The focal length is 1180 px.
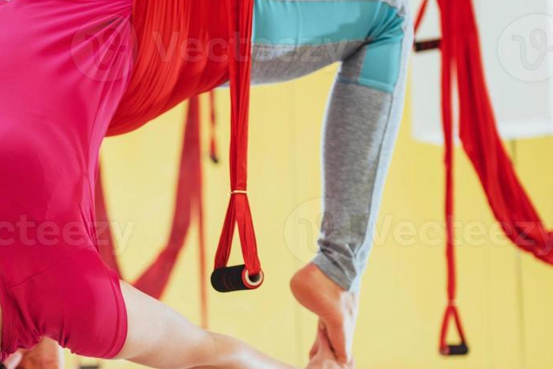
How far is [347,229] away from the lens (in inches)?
74.7

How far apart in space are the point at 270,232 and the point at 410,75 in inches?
39.8

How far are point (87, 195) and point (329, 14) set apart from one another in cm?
52

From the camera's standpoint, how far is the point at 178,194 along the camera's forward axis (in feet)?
12.4

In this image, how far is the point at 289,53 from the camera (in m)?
1.81

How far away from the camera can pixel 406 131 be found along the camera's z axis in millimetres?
6010

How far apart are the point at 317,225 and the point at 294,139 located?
0.40 metres

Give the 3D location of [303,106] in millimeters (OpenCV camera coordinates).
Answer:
(116, -338, 5208)

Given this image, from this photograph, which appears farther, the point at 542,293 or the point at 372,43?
the point at 542,293

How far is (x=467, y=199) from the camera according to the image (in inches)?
244

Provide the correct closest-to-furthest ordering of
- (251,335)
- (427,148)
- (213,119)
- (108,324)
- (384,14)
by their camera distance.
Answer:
(108,324)
(384,14)
(213,119)
(251,335)
(427,148)

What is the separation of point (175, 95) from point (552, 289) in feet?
16.1

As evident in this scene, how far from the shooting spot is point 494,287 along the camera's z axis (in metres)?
6.23

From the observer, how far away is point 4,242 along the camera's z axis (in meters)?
1.40

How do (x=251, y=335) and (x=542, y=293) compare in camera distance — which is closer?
(x=251, y=335)

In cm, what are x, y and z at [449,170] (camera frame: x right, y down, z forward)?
(37, -3, 264)

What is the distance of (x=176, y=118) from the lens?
4915mm

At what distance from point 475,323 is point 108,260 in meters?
2.87

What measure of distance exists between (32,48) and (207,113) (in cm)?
361

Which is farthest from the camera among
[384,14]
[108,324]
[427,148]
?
[427,148]

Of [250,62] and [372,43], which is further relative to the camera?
[372,43]

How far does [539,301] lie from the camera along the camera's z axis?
6.32m

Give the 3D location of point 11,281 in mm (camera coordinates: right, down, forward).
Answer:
(-321, 117, 1412)
